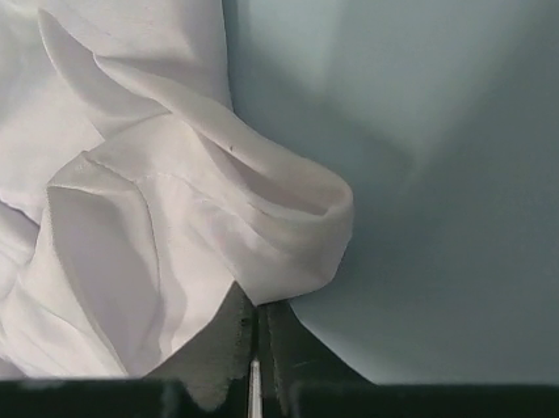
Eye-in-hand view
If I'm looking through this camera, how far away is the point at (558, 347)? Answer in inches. 4.4 in
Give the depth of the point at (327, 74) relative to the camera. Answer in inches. 4.8 in
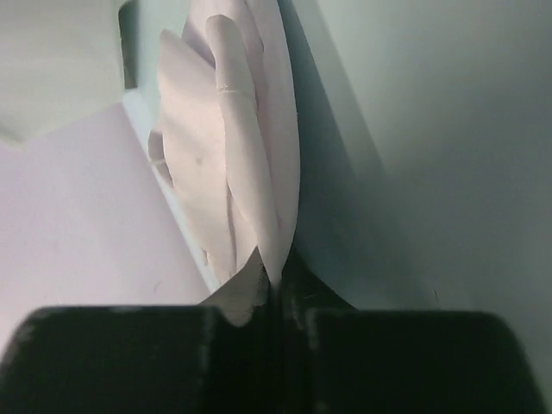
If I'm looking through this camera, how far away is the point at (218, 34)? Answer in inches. 4.4 in
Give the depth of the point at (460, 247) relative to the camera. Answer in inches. 3.4 in
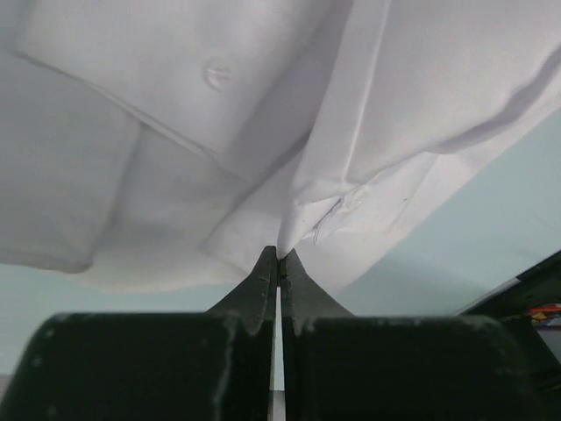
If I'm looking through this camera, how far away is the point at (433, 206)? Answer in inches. 7.8 in
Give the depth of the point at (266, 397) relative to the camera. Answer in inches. 2.7 in
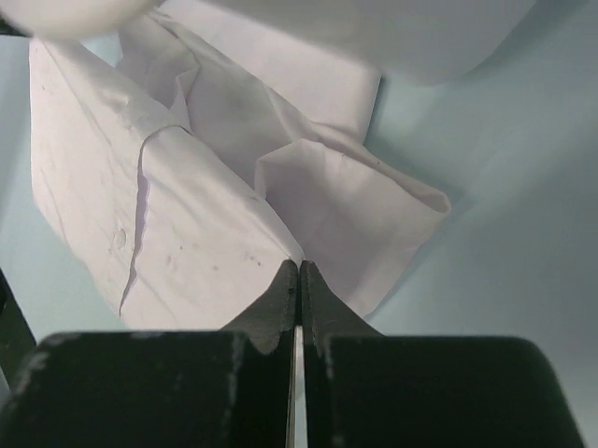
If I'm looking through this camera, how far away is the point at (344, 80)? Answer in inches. 8.4 in
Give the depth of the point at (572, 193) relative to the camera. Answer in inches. 6.6 in
